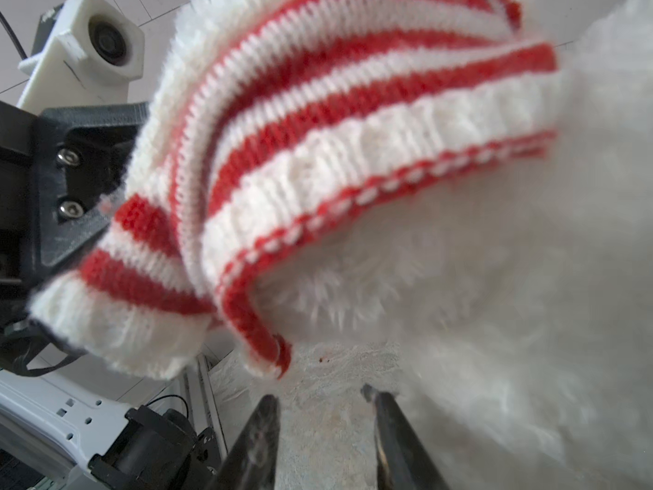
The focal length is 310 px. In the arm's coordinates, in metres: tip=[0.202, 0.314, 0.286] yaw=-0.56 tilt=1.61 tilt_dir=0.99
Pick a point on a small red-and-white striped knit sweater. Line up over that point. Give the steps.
Small red-and-white striped knit sweater: pixel (347, 86)
Going straight down, the gripper lands at: (316, 413)
Gap right in the image ≈ 0.043 m
Gap up in the image ≈ -0.014 m (measured parallel to the ground, though from here the point appears above the landing spot)
Image right, in the arm's axes = (cos(yaw), sin(yaw)) = (cos(-0.56), sin(-0.56)) = (0.847, -0.531)
Image up, in the arm's axes = (-sin(yaw), cos(yaw)) = (0.531, 0.847)
Move = gap right × image right + gap up × image up = 0.043 × (0.847, -0.531) + (-0.014) × (0.531, 0.847) = (0.029, -0.035) m
Target = tip + move = (0.202, 0.314) + (0.029, -0.035) = (0.231, 0.279) m
Length of the move = √(0.029² + (-0.035)²) = 0.045 m
Lined up before moving (within 0.02 m)? 0.045 ≥ 0.02, so no
